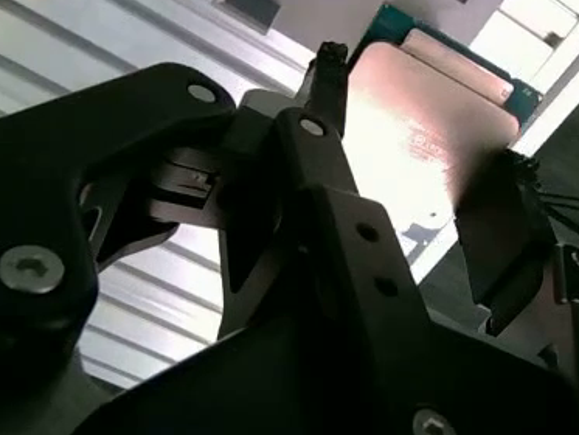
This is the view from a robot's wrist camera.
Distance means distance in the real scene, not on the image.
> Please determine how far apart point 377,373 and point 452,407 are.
0.9 centimetres
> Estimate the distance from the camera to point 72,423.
6.6 centimetres
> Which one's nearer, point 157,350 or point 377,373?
Point 377,373
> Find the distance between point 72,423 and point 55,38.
37.8 centimetres
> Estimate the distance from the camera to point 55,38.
39.8 centimetres
